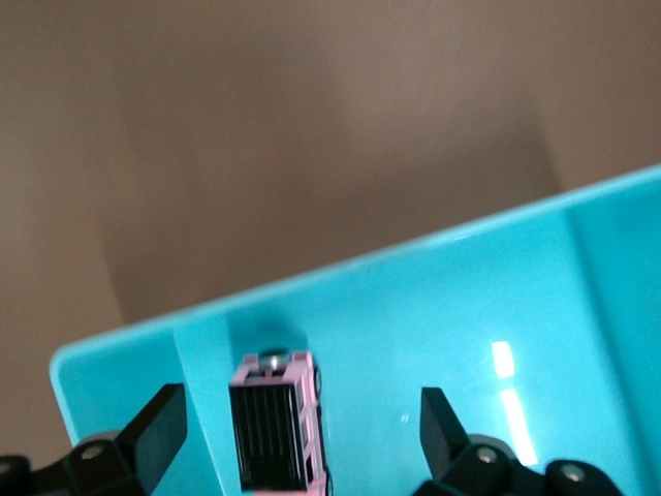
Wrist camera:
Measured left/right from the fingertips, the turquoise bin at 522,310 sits 14.0 centimeters right.
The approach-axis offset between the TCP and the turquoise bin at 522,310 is 10.6 centimeters.
